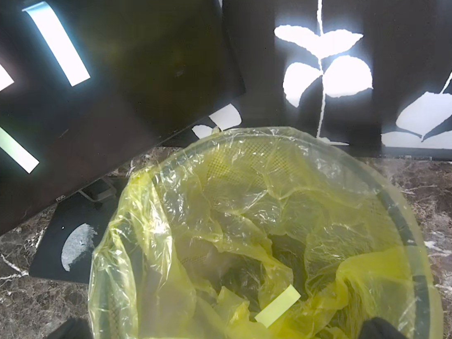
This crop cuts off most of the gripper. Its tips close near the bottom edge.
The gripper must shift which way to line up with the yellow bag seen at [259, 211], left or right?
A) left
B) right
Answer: B) right
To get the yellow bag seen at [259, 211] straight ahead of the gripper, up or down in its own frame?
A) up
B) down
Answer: B) down
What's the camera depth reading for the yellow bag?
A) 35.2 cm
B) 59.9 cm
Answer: A) 35.2 cm
